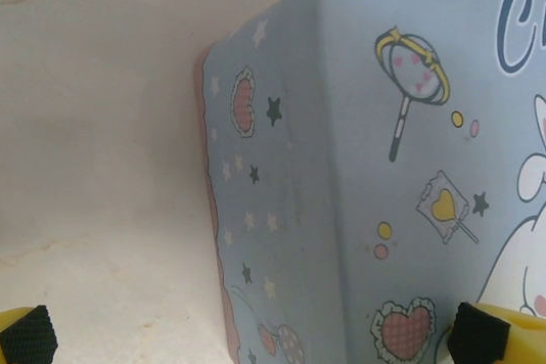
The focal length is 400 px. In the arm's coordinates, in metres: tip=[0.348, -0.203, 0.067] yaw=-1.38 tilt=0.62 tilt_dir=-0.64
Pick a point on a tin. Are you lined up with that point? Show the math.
Tin: at (375, 188)
Where the gripper would land, going straight down: (178, 272)
Error right in the picture ≈ 0.015 m
Error up in the picture ≈ 0.033 m
Picture right, in the arm's axes = (cos(yaw), sin(yaw)) = (cos(-1.38), sin(-1.38)) = (0.190, -0.982)
Picture up, in the arm's axes = (-sin(yaw), cos(yaw)) = (0.982, 0.190)
Move = error right × picture right + error up × picture up = 0.015 × (0.190, -0.982) + 0.033 × (0.982, 0.190) = (0.035, -0.008) m
Goal = tip + move = (0.348, -0.203) + (0.035, -0.008) = (0.383, -0.211) m
Length of the move = √(0.035² + (-0.008)²) = 0.036 m
Lined up (within 0.02 m)? 0.036 ≥ 0.02, so no
